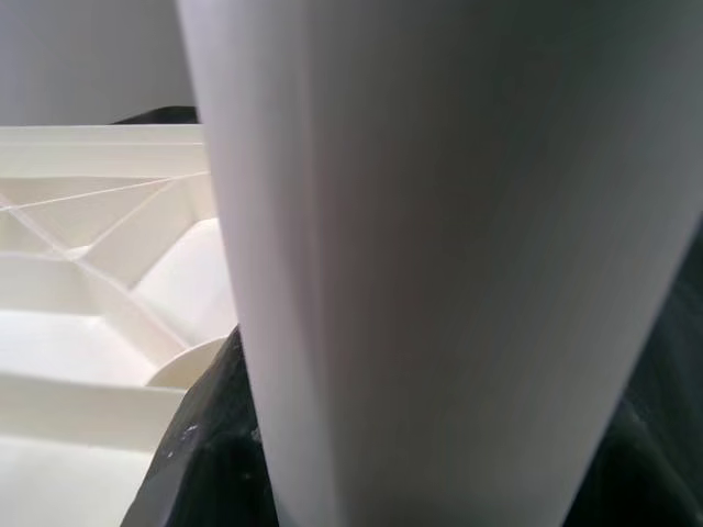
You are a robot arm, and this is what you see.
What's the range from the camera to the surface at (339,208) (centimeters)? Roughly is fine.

4 cm

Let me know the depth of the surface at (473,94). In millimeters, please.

38 mm

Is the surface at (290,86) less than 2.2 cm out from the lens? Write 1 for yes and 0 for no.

0

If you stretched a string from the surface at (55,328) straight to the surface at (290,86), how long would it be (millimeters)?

188 mm

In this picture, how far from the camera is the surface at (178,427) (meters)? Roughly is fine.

0.06 m

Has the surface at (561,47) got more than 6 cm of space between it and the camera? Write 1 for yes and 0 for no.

0

